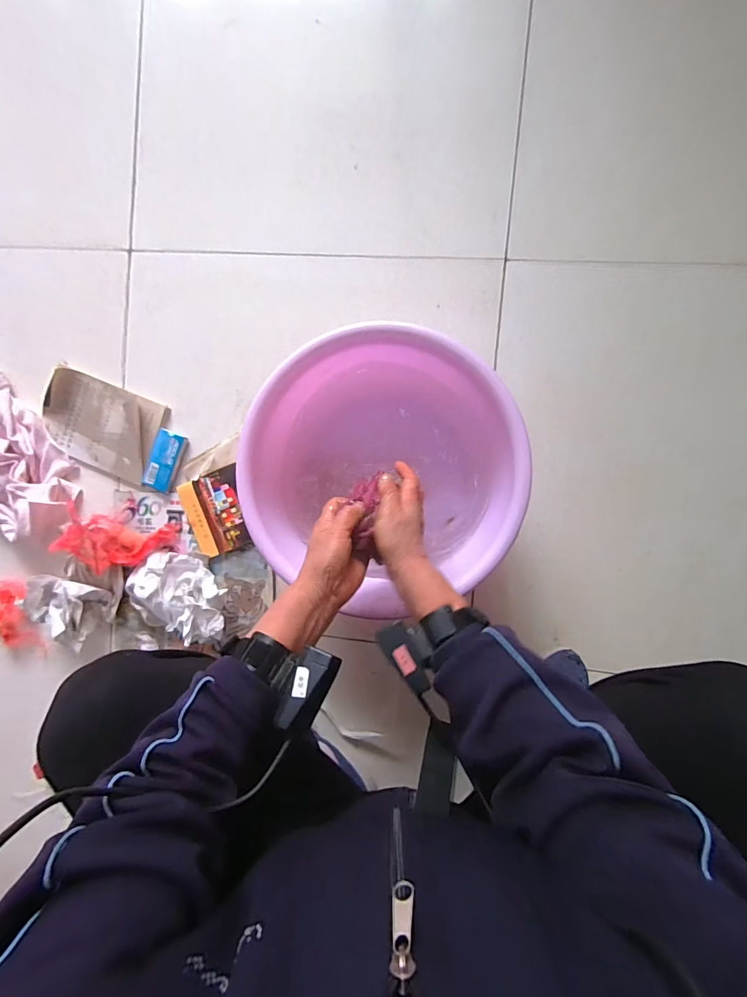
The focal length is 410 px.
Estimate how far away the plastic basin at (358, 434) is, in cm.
55.9
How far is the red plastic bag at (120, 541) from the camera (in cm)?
65.7
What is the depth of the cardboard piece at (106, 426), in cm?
66.9
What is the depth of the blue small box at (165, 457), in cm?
66.3
